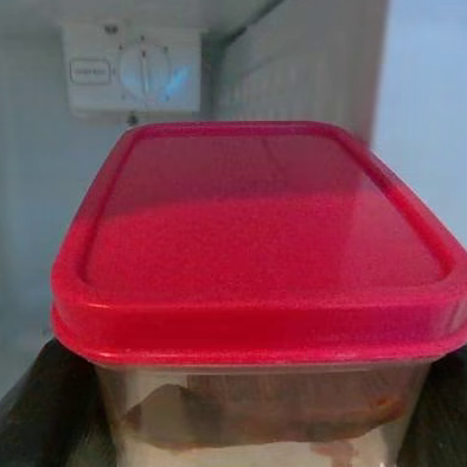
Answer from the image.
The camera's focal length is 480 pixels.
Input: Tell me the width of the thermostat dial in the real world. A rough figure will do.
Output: About 35 mm across.
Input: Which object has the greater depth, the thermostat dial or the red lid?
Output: The thermostat dial is the more distant one.
